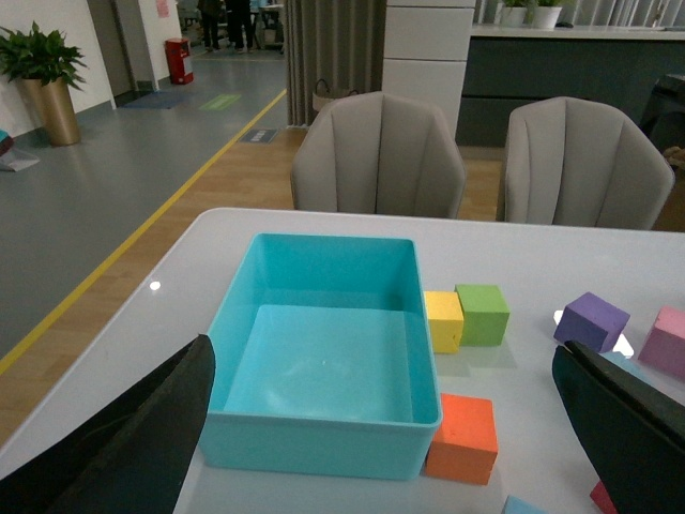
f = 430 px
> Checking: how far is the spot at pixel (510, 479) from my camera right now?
425 millimetres
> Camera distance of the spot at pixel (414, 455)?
386 millimetres
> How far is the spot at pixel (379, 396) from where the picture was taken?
509 millimetres
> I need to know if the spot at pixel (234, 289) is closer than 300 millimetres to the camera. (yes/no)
No
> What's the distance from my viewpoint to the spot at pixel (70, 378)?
534 millimetres
